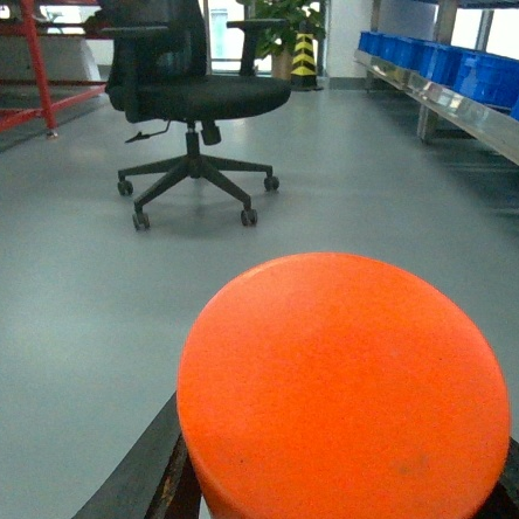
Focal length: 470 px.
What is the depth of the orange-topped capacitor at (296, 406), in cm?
6.4
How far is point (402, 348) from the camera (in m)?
0.06
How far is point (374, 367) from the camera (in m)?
0.06
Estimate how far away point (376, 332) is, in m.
0.07
